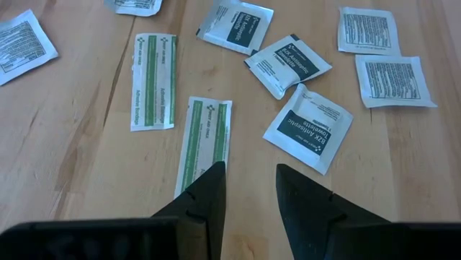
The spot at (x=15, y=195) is 0 in above the work surface.
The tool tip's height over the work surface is 2 in.
